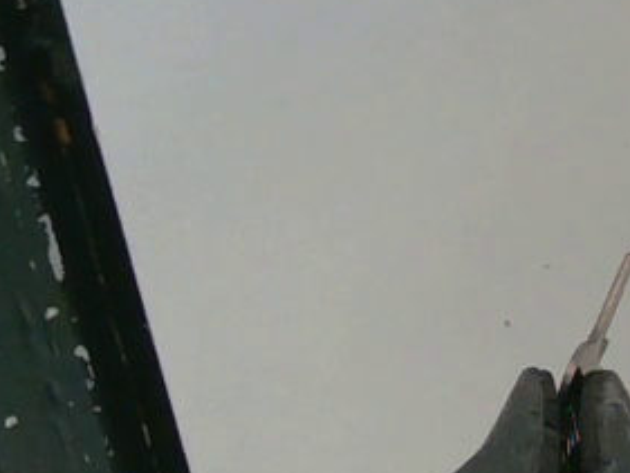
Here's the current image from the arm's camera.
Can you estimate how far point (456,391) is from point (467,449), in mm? 19
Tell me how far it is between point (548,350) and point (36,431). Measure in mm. 175
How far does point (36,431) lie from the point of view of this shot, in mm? 358
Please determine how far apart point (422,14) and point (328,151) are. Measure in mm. 57
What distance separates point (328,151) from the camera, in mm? 340
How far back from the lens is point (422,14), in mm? 335
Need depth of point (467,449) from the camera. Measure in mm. 309
